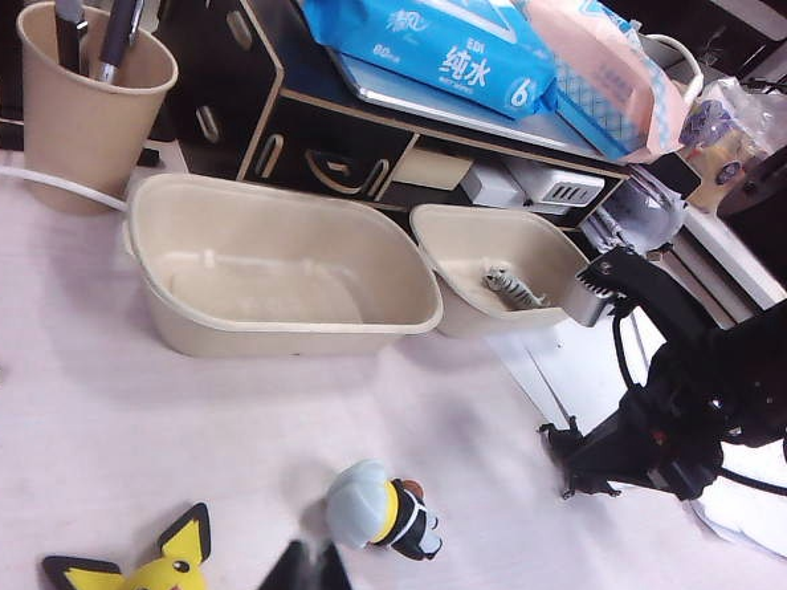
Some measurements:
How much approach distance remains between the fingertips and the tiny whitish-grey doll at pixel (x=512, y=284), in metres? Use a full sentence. The forward offset of the tiny whitish-grey doll at pixel (x=512, y=284) from the gripper's fingertips along the gripper's pointing direction is 0.393 m.
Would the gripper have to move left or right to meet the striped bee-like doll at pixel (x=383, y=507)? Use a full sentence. Aligning the TCP with the striped bee-like doll at pixel (x=383, y=507) requires a shift to the right.
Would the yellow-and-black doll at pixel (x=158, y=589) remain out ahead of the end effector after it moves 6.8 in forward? no
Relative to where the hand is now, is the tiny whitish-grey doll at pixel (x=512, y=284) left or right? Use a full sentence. In this image, the tiny whitish-grey doll at pixel (x=512, y=284) sits on the gripper's right.
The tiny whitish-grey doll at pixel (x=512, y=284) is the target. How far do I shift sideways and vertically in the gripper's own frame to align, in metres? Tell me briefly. Go 0.121 m right and 0.140 m down.
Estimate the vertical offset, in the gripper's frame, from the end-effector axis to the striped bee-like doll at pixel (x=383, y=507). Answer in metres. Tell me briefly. Move 0.129 m down.
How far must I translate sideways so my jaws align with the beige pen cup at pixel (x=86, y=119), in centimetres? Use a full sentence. The lateral offset of the beige pen cup at pixel (x=86, y=119) from the gripper fingertips is 13.6 cm left.
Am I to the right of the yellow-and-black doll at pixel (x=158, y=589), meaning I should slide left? yes
